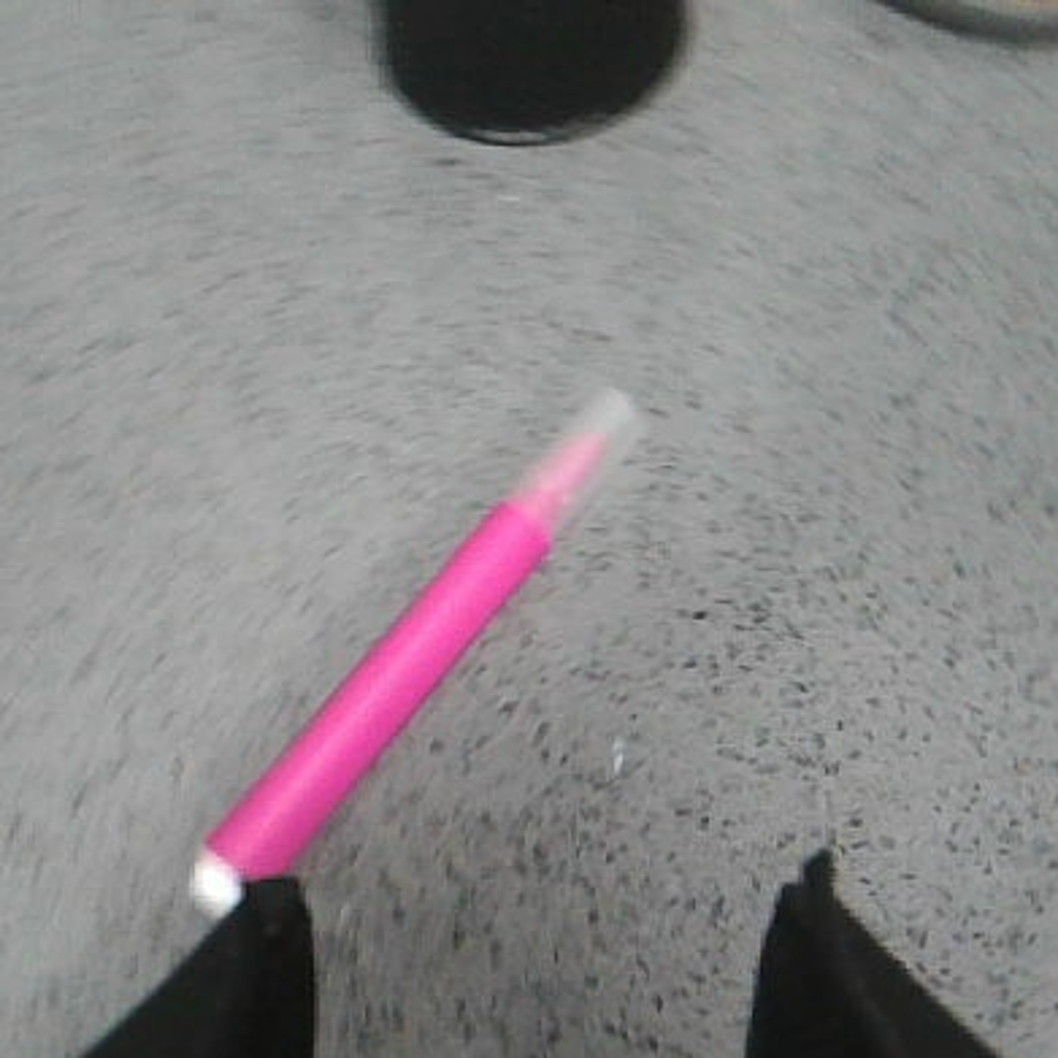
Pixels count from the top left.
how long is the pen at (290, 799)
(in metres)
It measures roughly 0.140 m.
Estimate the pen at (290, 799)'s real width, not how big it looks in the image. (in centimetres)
I'd put it at 1.4 cm.
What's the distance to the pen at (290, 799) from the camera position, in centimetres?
25.4 cm from the camera.
